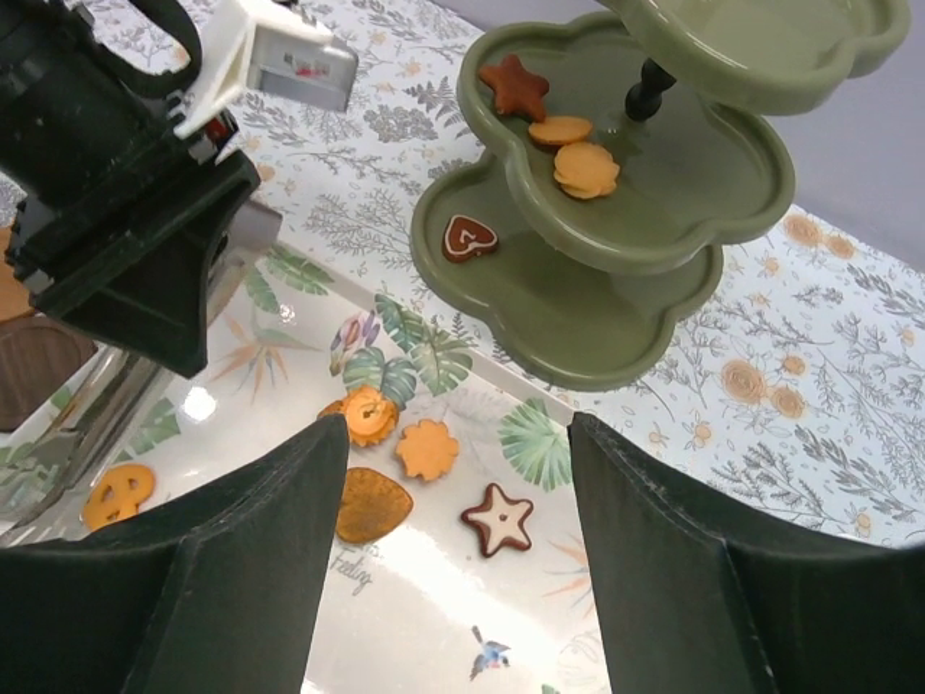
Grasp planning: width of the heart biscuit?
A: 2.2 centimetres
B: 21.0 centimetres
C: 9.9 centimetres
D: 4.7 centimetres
D
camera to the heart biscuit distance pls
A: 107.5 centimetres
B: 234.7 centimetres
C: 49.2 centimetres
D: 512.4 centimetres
C
